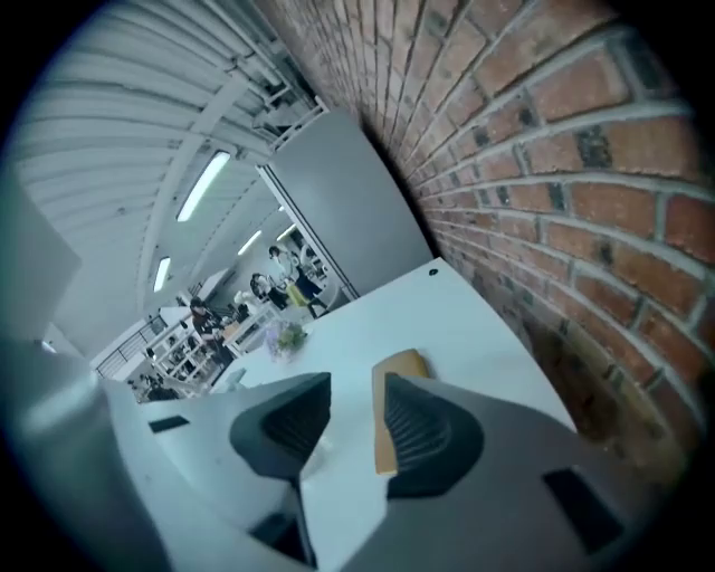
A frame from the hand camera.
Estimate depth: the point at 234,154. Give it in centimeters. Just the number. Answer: 146
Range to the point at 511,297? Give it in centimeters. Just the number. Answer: 39
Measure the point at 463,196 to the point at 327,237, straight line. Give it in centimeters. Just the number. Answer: 68
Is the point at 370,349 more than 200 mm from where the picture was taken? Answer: Yes.
